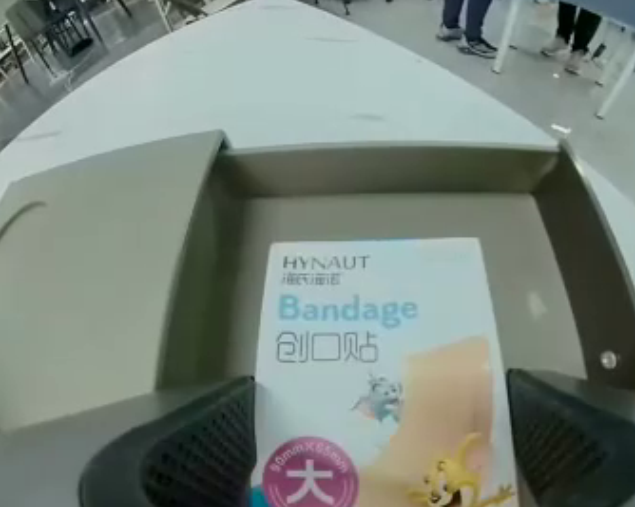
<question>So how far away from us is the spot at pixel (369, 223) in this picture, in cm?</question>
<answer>Around 11.2cm</answer>
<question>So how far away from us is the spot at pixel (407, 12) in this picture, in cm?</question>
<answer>Around 186.6cm</answer>
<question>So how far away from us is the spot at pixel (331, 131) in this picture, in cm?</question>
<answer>Around 20.1cm</answer>
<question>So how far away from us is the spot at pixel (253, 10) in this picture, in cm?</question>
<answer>Around 36.0cm</answer>
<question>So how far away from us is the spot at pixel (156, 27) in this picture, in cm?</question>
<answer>Around 217.8cm</answer>
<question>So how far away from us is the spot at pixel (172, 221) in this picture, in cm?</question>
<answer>Around 11.1cm</answer>
